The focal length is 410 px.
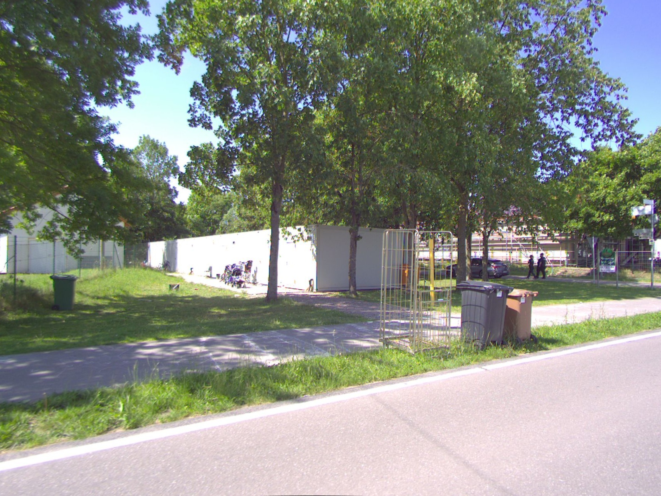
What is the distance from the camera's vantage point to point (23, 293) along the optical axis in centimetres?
1207

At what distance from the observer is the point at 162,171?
2277 inches

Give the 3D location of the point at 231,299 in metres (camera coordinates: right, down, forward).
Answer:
(-3.47, 1.73, 13.98)

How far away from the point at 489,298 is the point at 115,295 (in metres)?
13.9

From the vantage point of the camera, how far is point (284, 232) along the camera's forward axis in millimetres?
17333

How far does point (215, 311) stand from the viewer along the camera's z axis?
11.0 m

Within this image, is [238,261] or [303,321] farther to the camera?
[238,261]

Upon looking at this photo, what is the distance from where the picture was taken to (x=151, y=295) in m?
15.8

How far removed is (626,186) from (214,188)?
27.2 meters

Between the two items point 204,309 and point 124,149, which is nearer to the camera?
point 204,309

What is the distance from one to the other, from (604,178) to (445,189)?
2154cm

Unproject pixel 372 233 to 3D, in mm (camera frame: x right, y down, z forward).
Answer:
(2050, -694, 20301)

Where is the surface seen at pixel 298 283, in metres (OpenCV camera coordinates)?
(-1.54, 1.61, 19.22)

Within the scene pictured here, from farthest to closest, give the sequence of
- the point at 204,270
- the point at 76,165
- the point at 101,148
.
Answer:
the point at 204,270 → the point at 101,148 → the point at 76,165

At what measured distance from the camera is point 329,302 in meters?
11.9

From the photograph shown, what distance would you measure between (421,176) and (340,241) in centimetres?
711

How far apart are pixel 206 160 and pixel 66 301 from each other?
6285 millimetres

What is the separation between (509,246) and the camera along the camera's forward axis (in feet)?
134

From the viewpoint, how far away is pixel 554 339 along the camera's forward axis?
7053 mm

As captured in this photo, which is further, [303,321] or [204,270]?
[204,270]

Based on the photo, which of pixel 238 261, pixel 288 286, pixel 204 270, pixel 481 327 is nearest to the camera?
pixel 481 327

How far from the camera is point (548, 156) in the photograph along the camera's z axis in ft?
53.5

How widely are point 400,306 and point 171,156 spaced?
194ft
